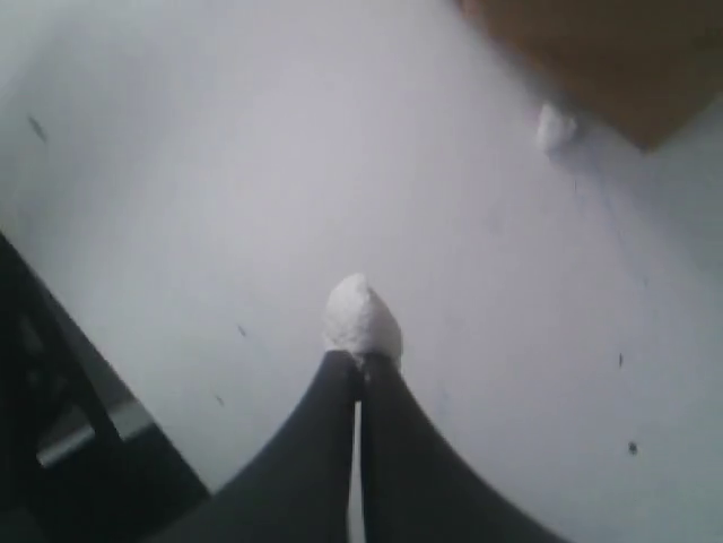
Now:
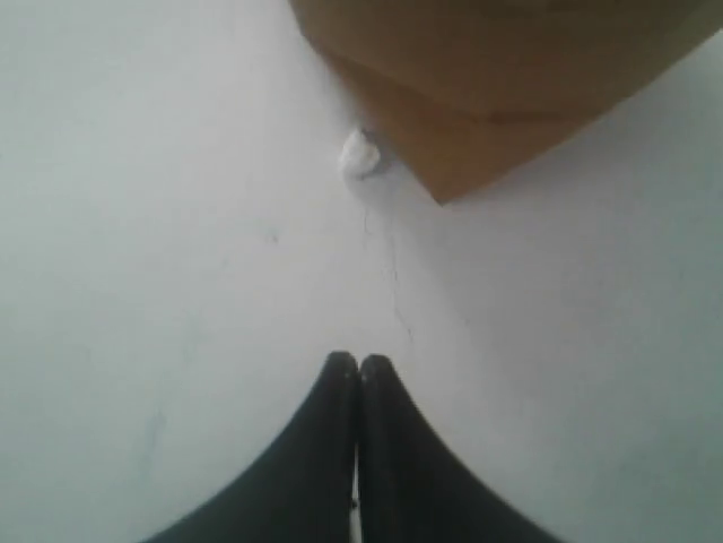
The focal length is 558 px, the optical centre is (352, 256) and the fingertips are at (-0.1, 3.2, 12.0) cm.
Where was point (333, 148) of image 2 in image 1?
[527, 127]
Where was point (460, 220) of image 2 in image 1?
[669, 162]
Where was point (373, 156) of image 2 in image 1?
[570, 126]
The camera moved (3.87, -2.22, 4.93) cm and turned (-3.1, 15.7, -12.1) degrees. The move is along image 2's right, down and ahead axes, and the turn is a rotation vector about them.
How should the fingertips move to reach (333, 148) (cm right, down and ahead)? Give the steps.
Match in image 1: (527, 127)
Lens distortion: small
Corrected for the turn = (527, 127) rotated by (3.1, -15.7, 12.1) degrees = (396, 125)
Disparity in x = 396 − 333 = 63 px
Pixels from centre = 396 − 352 = 44 px
Depth = (focal length × move right − pixels from centre × move ahead) / disparity = (558 × 3.87 − 44 × 4.93) / 63 = (2159.46 − 216.92) / 63 = 1942.54 / 63 = 30.8 cm
Right of the camera = (x − centre x) × depth / focal length = (333 − 352) × 30.8 / 558 = -1.0 cm
Down from the camera = (y − centre y) × depth / focal length = (148 − 256) × 30.8 / 558 = -6.0 cm
Offset = (right, down, depth) − fingertips = (-1.0, -6.0, 30.8) − (-0.1, 3.2, 12.0) = (-0.9, -9.2, 18.8) cm
Is that point where the fingertips would close? no
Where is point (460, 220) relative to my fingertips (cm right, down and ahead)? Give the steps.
Match in image 1: (669, 162)
Lens distortion: small
Corrected for the turn = (669, 162) rotated by (3.1, -15.7, 12.1) degrees = (506, 189)
Disparity in x = 506 − 460 = 46 px
Pixels from centre = 506 − 352 = 154 px
Depth = (focal length × move right − pixels from centre × move ahead) / disparity = (558 × 3.87 − 154 × 4.93) / 46 = (2159.46 − 759.22) / 46 = 1400.24 / 46 = 30.4 cm
Right of the camera = (x − centre x) × depth / focal length = (460 − 352) × 30.4 / 558 = 5.9 cm
Down from the camera = (y − centre y) × depth / focal length = (220 − 256) × 30.4 / 558 = -2.0 cm
Offset = (right, down, depth) − fingertips = (5.9, -2.0, 30.4) − (-0.1, 3.2, 12.0) = (6.0, -5.2, 18.4) cm
Is that point where the fingertips would close? no
